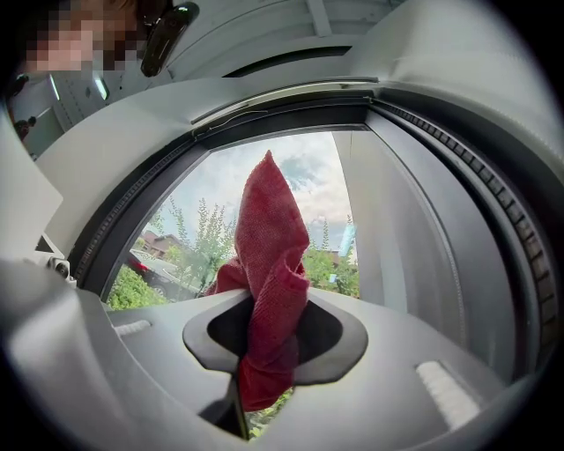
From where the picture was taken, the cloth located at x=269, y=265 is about 0.080 m away.
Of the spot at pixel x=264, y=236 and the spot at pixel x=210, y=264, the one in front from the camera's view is the spot at pixel x=264, y=236.
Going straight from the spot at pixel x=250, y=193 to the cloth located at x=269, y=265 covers 0.048 m.
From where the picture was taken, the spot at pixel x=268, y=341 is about 0.073 m away.
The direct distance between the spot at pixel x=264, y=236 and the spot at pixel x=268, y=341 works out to 0.073 m.
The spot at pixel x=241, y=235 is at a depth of 0.088 m.
